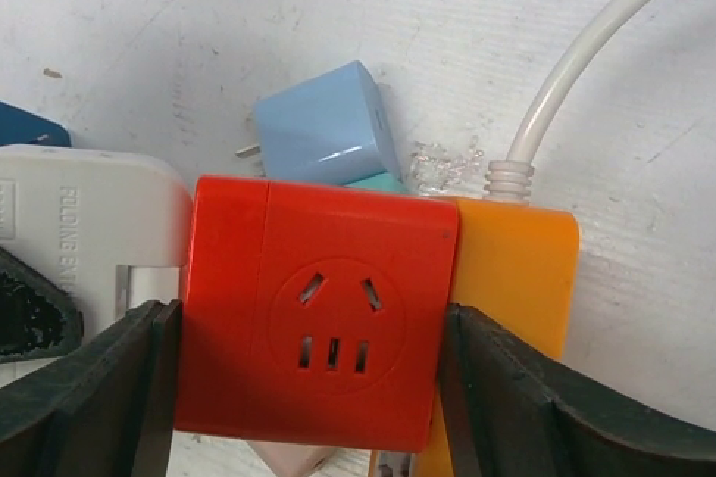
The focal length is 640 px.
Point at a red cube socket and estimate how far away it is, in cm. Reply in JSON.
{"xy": [319, 261], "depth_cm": 13.9}
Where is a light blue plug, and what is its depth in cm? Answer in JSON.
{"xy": [324, 131], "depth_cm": 21.9}
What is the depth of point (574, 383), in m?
0.09
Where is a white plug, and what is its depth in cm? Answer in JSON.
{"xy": [86, 209], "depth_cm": 14.4}
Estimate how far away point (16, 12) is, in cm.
32.1
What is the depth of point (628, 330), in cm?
20.2
